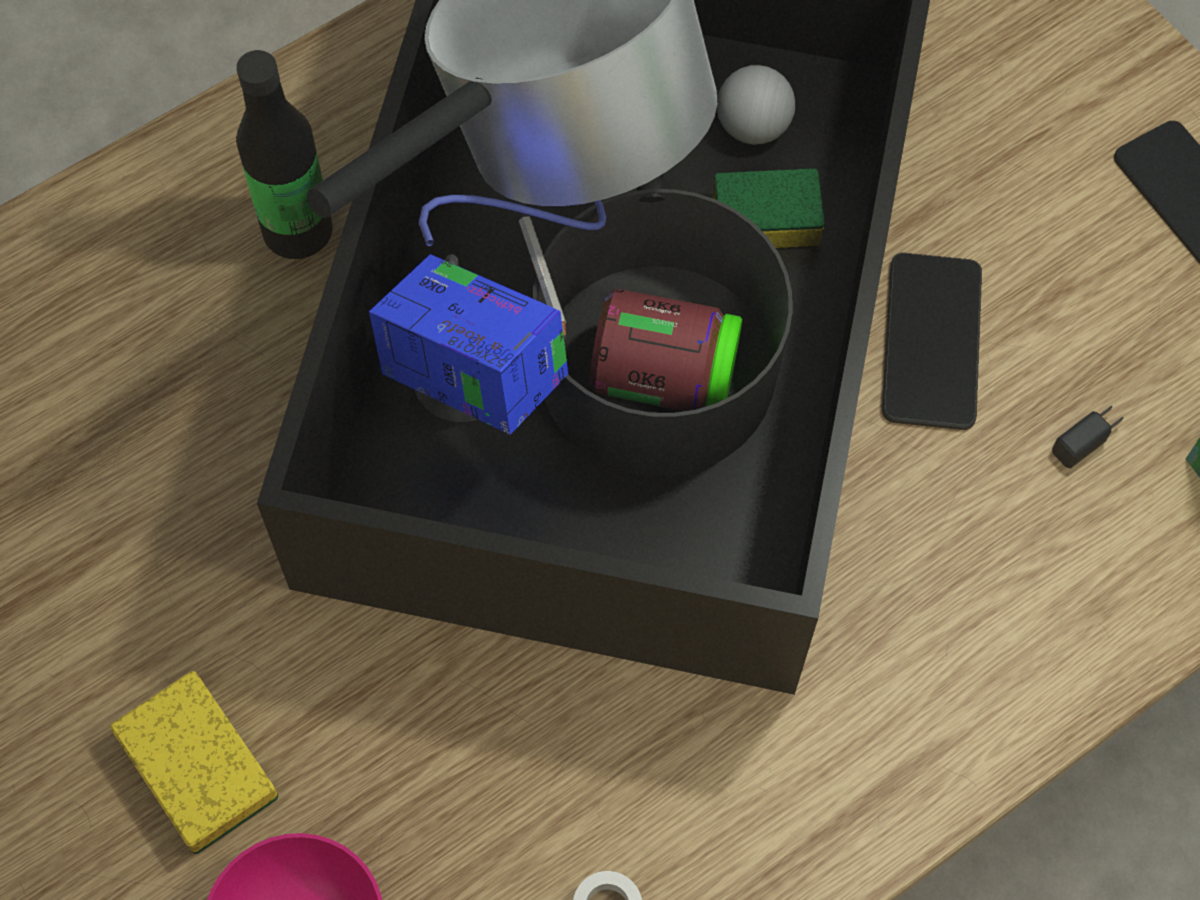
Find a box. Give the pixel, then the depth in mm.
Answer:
[470, 343], 1426 mm

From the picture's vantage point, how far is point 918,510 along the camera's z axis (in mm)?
1581

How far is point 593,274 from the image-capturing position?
1.647 metres

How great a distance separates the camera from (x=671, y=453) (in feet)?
5.078

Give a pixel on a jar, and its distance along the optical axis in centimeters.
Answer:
(663, 351), 154.0 centimeters

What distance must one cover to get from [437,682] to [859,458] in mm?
383

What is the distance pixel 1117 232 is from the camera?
1.691 metres

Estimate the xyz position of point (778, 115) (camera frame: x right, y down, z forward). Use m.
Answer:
(0.150, -0.282, 1.674)

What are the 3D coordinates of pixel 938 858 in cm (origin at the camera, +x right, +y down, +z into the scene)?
(24.9, 30.1, 146.4)

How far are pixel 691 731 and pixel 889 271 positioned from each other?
43.7 cm

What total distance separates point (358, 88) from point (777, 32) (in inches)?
14.63

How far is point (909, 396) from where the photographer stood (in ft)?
5.297

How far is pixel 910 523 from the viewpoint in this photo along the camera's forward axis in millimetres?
1576

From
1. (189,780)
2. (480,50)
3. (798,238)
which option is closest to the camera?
(189,780)

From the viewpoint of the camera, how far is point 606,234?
1603 millimetres

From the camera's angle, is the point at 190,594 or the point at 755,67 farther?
the point at 755,67

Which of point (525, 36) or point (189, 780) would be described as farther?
point (525, 36)

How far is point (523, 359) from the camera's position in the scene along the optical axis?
56.11 inches

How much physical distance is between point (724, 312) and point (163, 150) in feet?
1.665
